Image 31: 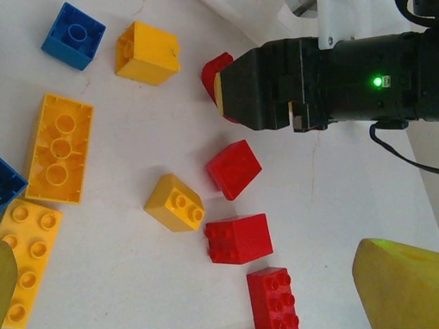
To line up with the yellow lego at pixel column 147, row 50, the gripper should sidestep left.
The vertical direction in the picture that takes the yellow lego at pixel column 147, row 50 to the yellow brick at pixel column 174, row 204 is down.
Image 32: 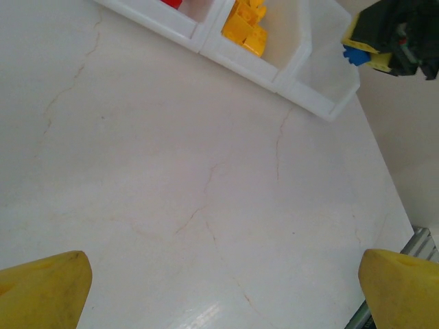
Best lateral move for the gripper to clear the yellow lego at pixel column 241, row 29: left.
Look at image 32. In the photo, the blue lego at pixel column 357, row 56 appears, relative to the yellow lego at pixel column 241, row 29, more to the right.
